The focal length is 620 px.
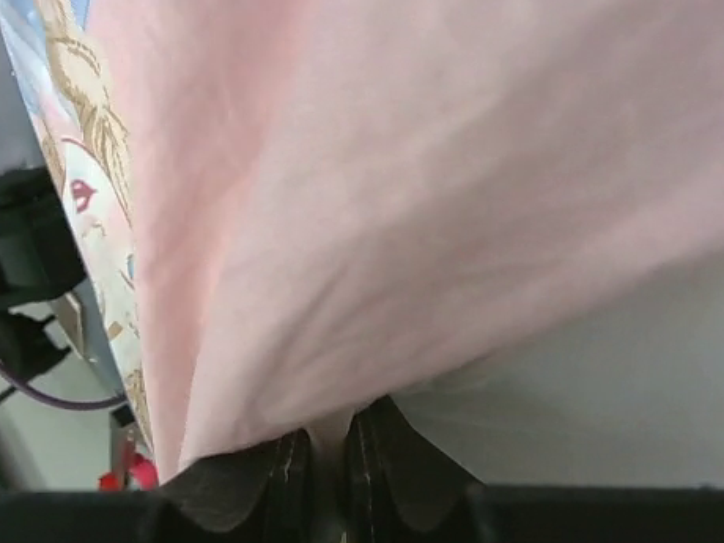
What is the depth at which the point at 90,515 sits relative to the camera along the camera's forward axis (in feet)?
0.102

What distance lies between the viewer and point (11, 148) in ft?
2.478

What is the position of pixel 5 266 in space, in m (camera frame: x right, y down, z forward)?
(-0.241, -0.003, 0.406)

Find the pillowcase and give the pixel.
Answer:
(461, 161)

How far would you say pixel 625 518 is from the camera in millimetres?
32

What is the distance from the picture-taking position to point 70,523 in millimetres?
31

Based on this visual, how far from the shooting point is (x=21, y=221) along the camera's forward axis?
1.310 feet

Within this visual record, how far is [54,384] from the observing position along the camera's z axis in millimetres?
2042

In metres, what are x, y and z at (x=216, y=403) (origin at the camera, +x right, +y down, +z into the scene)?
(-0.025, 0.022, 0.103)

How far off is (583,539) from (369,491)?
4.8 centimetres

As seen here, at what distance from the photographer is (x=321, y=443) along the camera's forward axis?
11.1cm

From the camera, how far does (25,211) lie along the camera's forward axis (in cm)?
40.0

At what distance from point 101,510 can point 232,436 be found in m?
0.067

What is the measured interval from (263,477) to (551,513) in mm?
55
